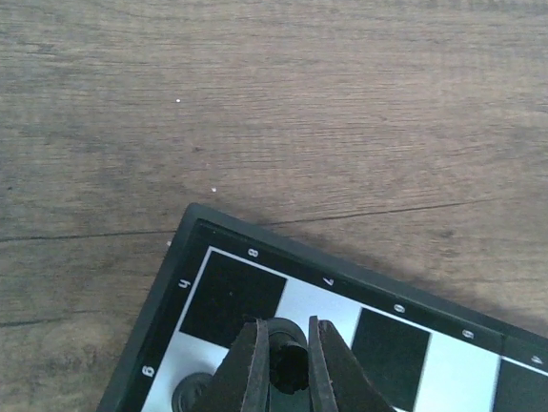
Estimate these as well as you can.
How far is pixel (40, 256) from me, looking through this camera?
15.0cm
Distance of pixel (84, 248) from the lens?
15.3cm
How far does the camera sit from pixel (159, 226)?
16.0cm
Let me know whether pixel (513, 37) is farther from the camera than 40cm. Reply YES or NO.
NO
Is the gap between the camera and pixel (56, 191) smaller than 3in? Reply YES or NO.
NO
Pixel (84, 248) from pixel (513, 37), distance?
25.6cm
